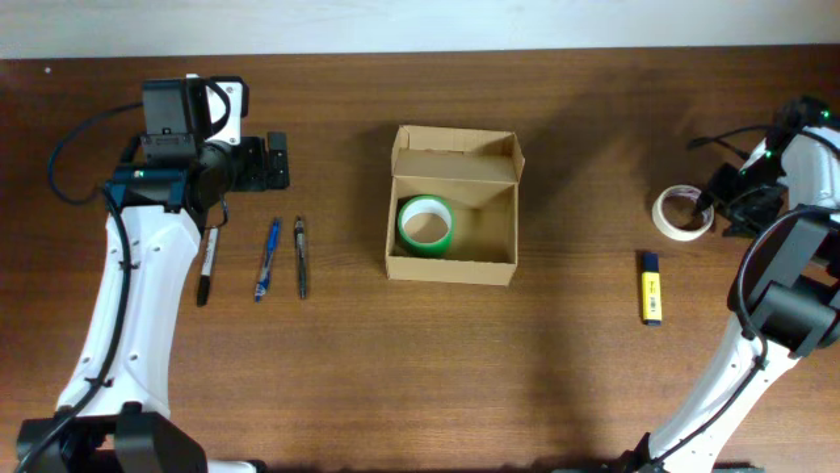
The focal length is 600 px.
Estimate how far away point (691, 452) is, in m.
0.66
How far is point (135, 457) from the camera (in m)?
0.40
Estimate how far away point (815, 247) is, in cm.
55.5
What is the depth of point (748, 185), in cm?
82.1
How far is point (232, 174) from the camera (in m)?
0.66
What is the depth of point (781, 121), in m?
0.73
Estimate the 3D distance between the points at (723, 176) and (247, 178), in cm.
67.2
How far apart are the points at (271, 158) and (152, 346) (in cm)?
31.7
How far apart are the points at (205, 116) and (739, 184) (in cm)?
70.7
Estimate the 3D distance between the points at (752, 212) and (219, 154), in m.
0.72
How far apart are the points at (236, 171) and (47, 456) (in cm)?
35.5
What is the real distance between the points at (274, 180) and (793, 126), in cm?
62.7
